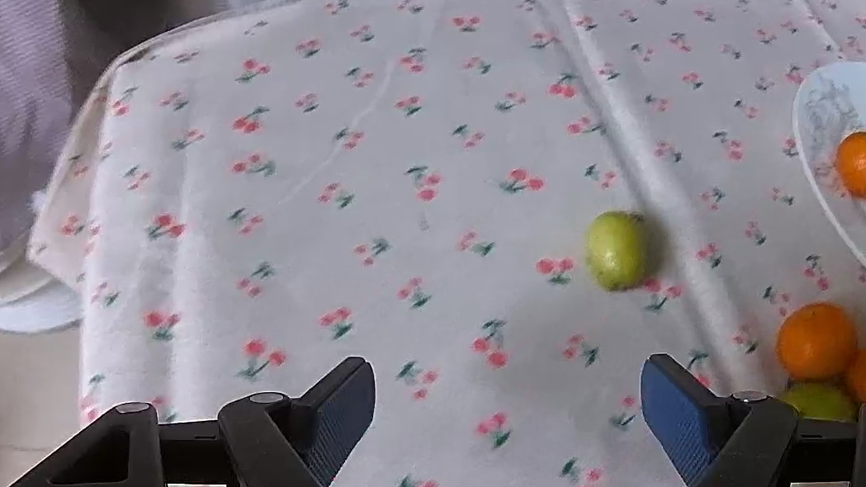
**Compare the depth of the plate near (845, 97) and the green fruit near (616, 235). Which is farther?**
The plate

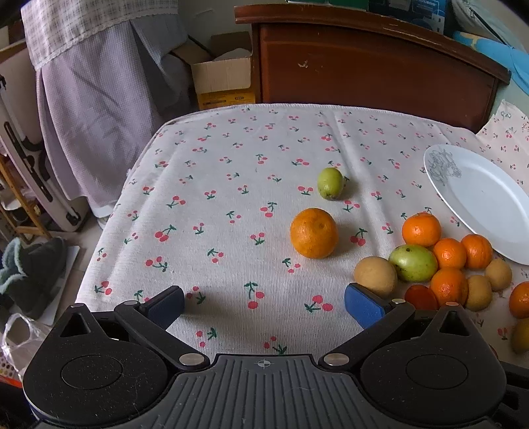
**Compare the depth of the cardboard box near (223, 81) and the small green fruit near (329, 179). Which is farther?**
The cardboard box

